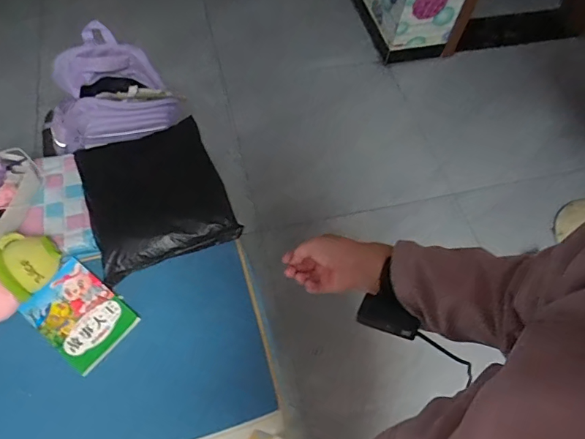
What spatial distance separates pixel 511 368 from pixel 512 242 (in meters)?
1.607

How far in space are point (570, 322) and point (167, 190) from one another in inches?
42.91

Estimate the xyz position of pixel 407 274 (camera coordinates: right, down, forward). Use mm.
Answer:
(132, 62, 507)

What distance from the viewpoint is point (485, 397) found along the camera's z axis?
0.855ft

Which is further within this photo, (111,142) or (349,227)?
(349,227)

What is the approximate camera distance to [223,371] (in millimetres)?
1119

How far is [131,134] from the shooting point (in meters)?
1.257

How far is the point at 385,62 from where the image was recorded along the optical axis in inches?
84.76

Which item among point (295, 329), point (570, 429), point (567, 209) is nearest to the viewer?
point (570, 429)

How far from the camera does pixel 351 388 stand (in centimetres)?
141.0

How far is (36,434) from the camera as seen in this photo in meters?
1.002

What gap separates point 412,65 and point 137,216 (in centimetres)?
157.7

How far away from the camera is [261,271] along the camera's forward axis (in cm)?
167.3

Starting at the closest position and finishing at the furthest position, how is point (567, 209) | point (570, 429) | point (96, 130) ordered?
point (570, 429) → point (96, 130) → point (567, 209)

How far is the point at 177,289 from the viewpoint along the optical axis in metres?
1.150

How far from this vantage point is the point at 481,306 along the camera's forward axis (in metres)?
0.460

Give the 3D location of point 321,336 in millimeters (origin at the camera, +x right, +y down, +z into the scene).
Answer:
(94, 382, 1438)

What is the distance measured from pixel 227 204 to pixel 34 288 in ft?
1.677

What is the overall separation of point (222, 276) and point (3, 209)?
22.71 inches

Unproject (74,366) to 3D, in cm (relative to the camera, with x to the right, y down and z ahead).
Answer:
(-51.7, 34.7, 104.7)

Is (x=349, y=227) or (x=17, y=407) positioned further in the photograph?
(x=349, y=227)

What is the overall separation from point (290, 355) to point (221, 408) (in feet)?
1.187
